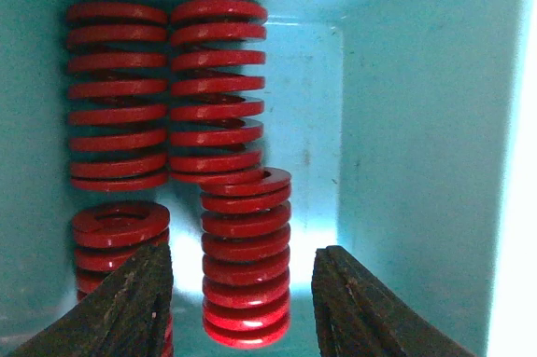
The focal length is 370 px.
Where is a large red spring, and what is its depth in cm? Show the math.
Location: (108, 231)
Edges: (75, 259), (157, 204)
Size in pixels = √((157 − 75)² + (259 − 204)²) = 99 px
Actual size ≈ 2.9 cm
Distance from the camera = focal length × actual size / size in pixels = 370 × 2.9 / 99 = 10.8 cm
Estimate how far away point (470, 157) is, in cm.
8.7
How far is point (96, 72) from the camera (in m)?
0.103
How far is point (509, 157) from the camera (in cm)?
7.8
